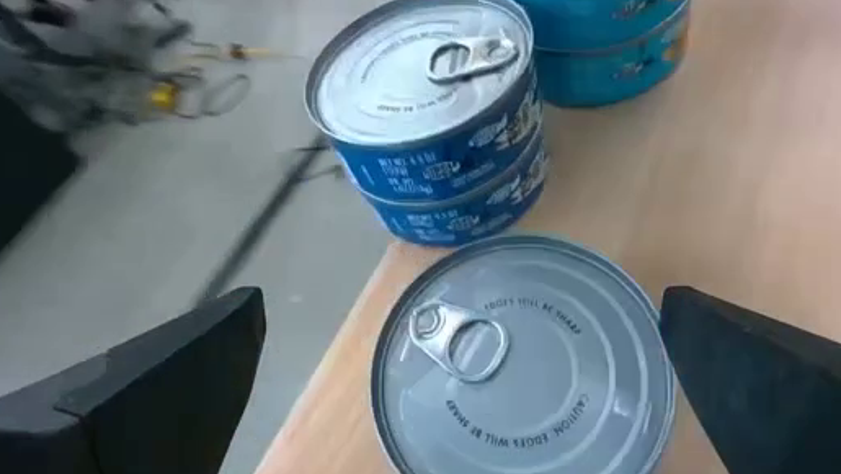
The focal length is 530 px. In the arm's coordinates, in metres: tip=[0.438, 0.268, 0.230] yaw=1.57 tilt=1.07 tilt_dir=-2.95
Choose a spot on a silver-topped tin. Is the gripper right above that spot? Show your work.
Silver-topped tin: at (520, 366)
Going straight down, the gripper lands at: (511, 392)
Gap right in the picture ≈ 0.003 m
Gap up in the picture ≈ 0.007 m
Picture right, in the arm's axes = (cos(yaw), sin(yaw)) = (cos(1.57), sin(1.57)) = (0.001, 1.000)
Picture up, in the arm's axes = (-sin(yaw), cos(yaw)) = (-1.000, 0.001)
Move = gap right · picture right + gap up · picture up = 0.003 · (0.001, 1.000) + 0.007 · (-1.000, 0.001) = (-0.007, 0.003) m
New position = tip + move = (0.438, 0.268) + (-0.007, 0.003) = (0.431, 0.271) m
Distance to move = √((-0.007)² + 0.003²) = 0.008 m
Lined up (within 0.02 m)? 0.008 < 0.02, so yes
